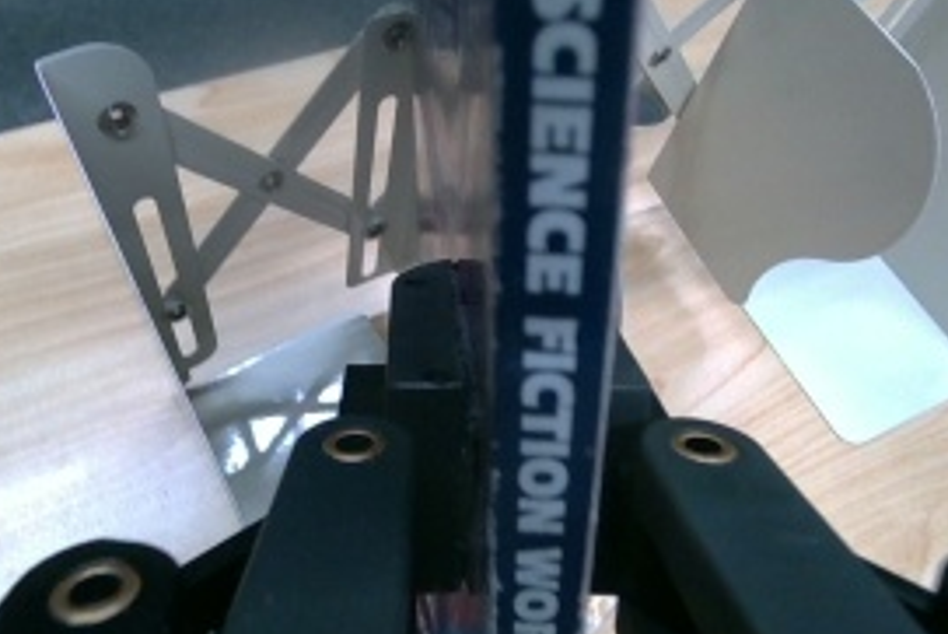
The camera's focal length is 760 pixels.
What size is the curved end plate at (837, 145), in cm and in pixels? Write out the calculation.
True size ≈ 9.4 cm
Edge pixels: (715, 60), (885, 246)
Size in the image = √((885 - 715)² + (246 - 60)²) = 252 px
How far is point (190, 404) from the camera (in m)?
0.30
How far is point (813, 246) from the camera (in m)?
0.28
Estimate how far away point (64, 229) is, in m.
0.34
